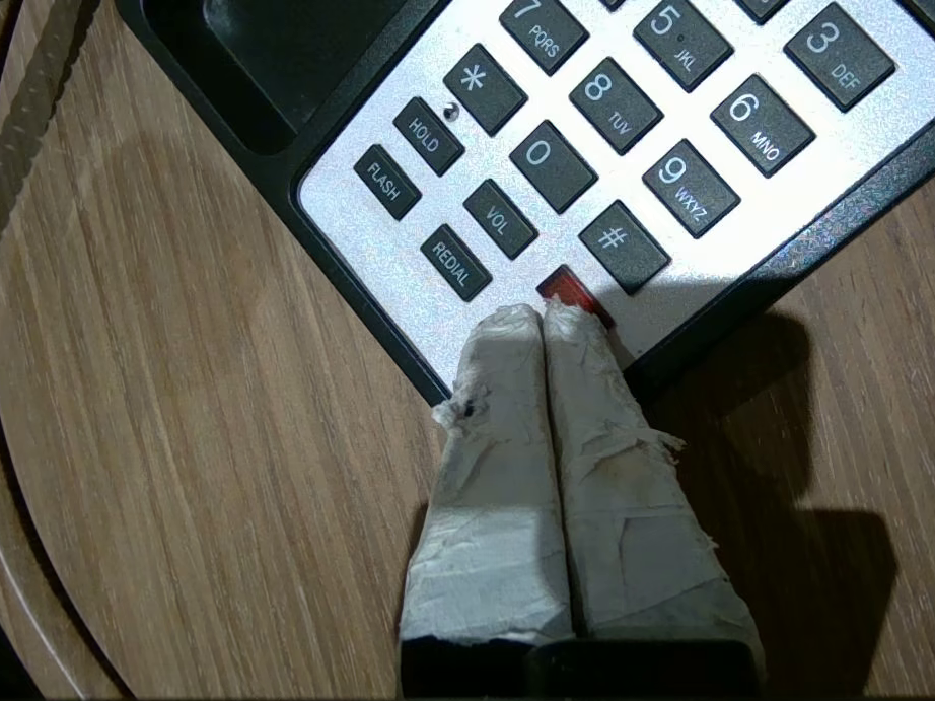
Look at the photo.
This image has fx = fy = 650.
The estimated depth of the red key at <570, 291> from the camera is 13 centimetres.
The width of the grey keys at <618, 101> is 1 centimetre.
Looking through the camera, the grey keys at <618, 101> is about 12 centimetres away.
